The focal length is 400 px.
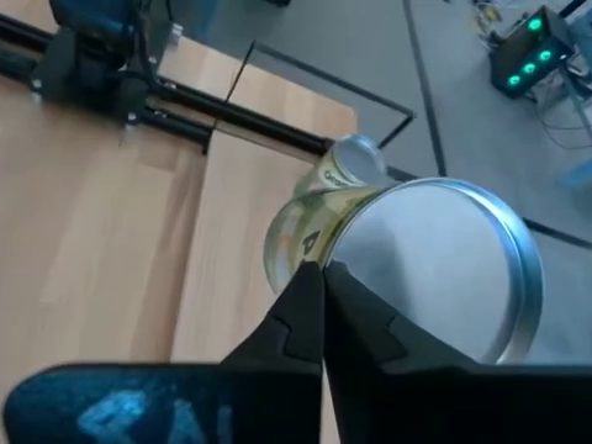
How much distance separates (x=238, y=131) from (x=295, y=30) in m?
2.039

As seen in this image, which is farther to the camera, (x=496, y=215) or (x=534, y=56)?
(x=534, y=56)

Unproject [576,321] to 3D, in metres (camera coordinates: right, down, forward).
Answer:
(1.538, 0.546, 2.257)

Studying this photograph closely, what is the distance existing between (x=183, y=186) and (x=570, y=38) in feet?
11.850

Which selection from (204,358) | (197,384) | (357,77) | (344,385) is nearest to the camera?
(197,384)

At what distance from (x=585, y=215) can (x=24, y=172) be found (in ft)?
11.218

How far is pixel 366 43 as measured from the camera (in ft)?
8.707

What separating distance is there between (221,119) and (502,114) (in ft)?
10.052

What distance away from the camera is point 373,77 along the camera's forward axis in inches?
98.09

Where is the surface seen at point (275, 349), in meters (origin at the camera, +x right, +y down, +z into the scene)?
(-0.003, 0.020, 0.062)

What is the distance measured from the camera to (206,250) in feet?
1.369

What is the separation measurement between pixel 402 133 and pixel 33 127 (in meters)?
2.154

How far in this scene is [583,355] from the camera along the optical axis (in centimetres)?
214.1

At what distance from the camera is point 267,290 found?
42.9 cm

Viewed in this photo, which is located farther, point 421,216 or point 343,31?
point 343,31

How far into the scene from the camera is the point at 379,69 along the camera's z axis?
2.561 meters

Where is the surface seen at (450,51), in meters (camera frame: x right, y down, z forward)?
(1.208, -1.337, 3.168)

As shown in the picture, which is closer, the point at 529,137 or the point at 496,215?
the point at 496,215

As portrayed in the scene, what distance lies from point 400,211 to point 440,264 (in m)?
0.022

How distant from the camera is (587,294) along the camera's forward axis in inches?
95.95

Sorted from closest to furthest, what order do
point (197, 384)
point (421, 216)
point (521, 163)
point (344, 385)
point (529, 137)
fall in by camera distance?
point (197, 384), point (344, 385), point (421, 216), point (521, 163), point (529, 137)

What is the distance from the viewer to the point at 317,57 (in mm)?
2319

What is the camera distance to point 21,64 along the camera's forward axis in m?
0.442
